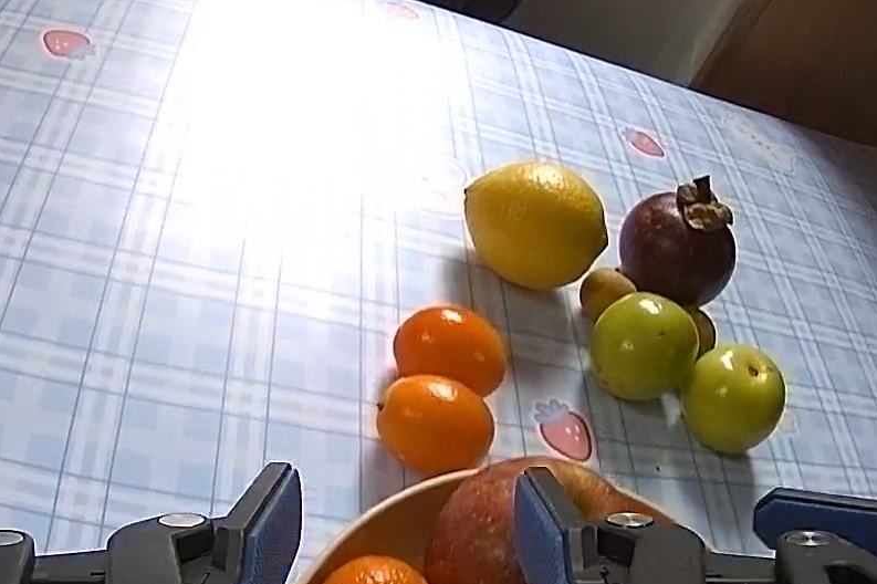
> Would a gripper entering from the right border of the photo reach the blue checked cloth near <38, 220> sooner than one entering from the left border?
No
> Which of the lemon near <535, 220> or the dark purple fruit near <677, 244> would a right-to-left scan of the image pass over second?
The lemon
> From the camera's view, would pushing the dark purple fruit near <677, 244> on its right side make it slide toward the lemon?
Yes
> After mirroring the image left-to-right, is the blue checked cloth near <38, 220> on the left or right side?
Right
